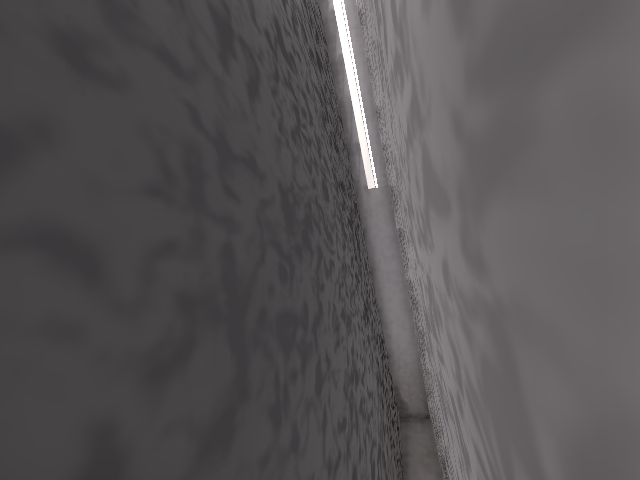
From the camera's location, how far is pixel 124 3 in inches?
4.17

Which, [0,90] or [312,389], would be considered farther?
[312,389]

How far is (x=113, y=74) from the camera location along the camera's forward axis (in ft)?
0.31

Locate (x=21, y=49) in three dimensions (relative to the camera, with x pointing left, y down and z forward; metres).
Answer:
(0.093, -0.059, 0.071)

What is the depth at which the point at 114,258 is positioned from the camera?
0.278 ft

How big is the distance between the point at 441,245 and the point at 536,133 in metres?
0.09

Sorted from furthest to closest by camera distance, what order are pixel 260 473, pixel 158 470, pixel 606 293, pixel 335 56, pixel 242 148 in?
1. pixel 335 56
2. pixel 242 148
3. pixel 260 473
4. pixel 158 470
5. pixel 606 293

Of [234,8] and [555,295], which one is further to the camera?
[234,8]

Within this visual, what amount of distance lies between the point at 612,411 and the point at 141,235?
0.13 meters

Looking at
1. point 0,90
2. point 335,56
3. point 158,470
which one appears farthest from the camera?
point 335,56

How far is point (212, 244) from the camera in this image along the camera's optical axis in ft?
0.43

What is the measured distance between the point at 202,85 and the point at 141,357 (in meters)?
0.16

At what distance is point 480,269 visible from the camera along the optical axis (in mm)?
65

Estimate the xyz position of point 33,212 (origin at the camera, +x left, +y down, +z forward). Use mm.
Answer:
(84, -8, 67)

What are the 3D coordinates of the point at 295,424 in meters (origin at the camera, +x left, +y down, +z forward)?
(0.020, 0.148, 0.183)

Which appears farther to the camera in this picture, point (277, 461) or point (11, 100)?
point (277, 461)

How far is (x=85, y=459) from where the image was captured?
0.07 meters

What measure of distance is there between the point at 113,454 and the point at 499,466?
132 mm

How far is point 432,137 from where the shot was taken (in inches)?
3.58

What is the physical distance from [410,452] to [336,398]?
839 millimetres

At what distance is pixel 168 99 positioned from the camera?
120 mm

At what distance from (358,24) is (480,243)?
1015 mm

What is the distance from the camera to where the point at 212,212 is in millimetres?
136
